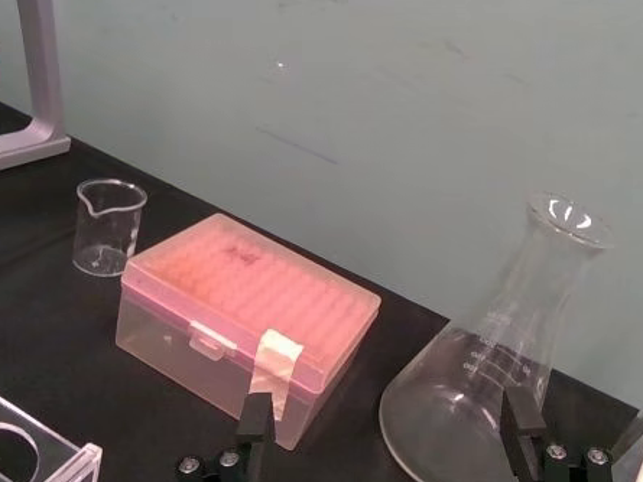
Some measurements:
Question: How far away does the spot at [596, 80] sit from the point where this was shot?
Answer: 55.3 centimeters

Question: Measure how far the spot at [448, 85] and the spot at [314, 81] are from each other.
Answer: 16.0 centimeters

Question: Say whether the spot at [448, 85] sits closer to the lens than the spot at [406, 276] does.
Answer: Yes

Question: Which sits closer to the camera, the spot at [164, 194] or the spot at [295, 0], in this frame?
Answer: The spot at [164, 194]

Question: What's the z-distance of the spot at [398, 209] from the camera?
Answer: 68.8 centimeters

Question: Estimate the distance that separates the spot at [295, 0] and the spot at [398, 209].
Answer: 27.2 centimeters

